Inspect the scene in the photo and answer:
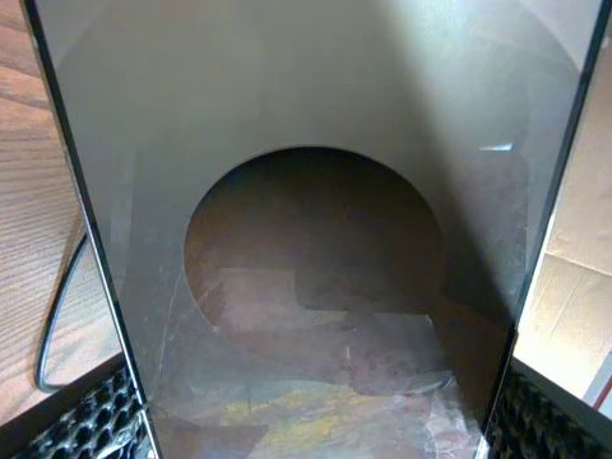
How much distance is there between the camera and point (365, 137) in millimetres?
71

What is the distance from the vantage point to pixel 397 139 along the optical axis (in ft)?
0.233

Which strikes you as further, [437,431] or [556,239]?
[556,239]

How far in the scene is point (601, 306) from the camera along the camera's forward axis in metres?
0.834

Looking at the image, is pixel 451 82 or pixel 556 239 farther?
pixel 556 239

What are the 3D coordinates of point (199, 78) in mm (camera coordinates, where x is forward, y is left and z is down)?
(67, 17, -24)

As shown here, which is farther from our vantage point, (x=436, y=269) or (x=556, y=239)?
(x=556, y=239)

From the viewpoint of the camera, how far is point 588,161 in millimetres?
780

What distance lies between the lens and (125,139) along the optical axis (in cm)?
7.1

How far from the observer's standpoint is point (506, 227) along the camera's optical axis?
0.077 m

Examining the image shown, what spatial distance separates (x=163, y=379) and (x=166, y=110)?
59 millimetres

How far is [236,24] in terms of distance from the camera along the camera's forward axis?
0.209 feet

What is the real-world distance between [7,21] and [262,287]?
0.640ft

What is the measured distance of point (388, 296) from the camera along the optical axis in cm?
8.4

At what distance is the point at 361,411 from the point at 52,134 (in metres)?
0.234

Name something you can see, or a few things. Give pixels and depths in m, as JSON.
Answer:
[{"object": "phone", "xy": [313, 255], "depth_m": 0.081}]

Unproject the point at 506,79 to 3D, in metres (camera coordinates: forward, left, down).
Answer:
(0.066, -0.032, -0.024)

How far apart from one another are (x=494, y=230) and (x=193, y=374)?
0.070m
